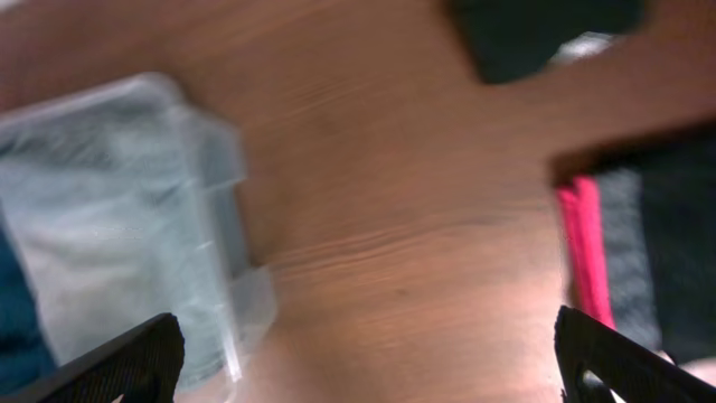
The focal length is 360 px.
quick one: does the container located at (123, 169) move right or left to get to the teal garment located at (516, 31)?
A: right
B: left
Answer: A
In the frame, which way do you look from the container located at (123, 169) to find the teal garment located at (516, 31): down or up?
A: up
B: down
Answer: A
